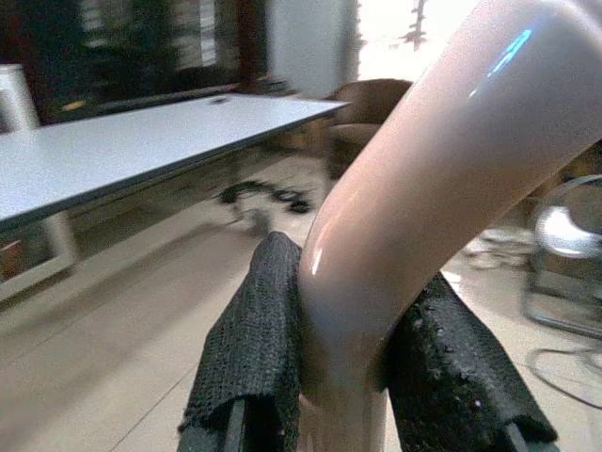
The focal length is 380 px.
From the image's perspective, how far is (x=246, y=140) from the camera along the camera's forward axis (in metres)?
1.00

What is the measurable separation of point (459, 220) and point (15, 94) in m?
1.51

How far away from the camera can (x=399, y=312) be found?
6.6 centimetres

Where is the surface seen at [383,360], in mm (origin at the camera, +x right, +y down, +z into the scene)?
(15, 26, 72)

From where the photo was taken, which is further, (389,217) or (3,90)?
(3,90)

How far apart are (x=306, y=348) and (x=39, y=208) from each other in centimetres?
69.5

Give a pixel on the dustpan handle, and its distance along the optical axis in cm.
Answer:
[413, 208], 6.1 cm

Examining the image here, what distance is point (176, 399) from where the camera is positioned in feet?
3.24

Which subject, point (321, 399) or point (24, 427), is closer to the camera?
point (321, 399)

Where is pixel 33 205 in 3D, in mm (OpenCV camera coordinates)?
(-441, -26, 621)

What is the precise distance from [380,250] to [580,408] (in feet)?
3.94

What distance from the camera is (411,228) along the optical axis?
62 millimetres

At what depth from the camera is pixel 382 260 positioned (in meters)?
0.06

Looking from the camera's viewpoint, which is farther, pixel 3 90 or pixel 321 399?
pixel 3 90

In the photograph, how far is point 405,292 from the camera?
64mm

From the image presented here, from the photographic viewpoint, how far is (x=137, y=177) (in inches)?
30.14

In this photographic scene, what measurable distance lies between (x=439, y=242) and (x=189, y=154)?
0.86 metres

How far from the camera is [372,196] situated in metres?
0.07
